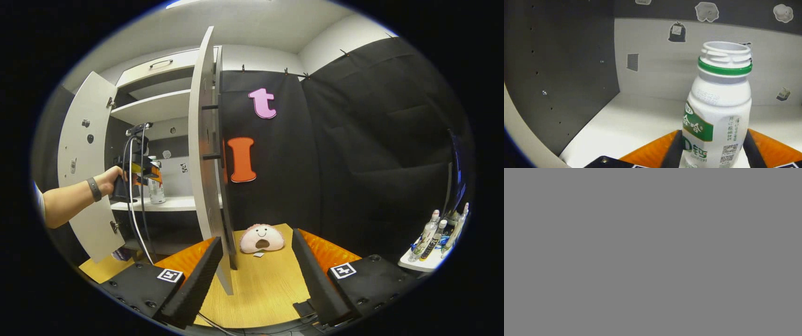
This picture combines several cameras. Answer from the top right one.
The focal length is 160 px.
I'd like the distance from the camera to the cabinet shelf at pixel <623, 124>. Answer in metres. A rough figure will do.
0.30 metres.
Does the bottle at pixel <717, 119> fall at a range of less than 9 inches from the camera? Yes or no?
Yes.
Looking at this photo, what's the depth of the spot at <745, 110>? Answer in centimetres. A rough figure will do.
9 centimetres.
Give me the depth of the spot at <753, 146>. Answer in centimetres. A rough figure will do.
10 centimetres.
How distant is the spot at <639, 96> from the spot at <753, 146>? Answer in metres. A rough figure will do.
0.32 metres.
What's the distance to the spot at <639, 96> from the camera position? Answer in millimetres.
396 millimetres.
